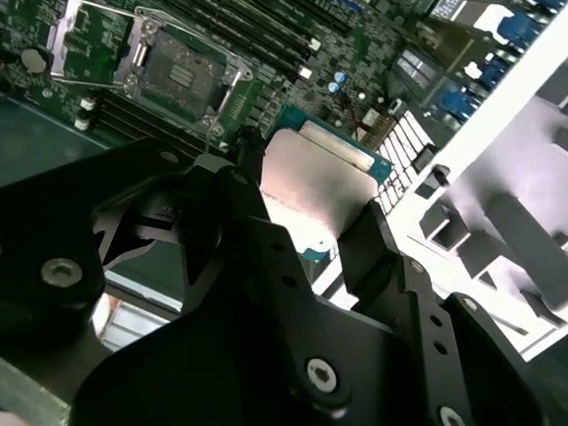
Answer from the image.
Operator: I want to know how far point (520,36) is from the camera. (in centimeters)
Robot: 18.8
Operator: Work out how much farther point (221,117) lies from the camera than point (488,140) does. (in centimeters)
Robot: 15.7
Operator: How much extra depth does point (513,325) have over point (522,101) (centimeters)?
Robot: 30.4
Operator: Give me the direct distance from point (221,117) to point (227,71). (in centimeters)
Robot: 4.0
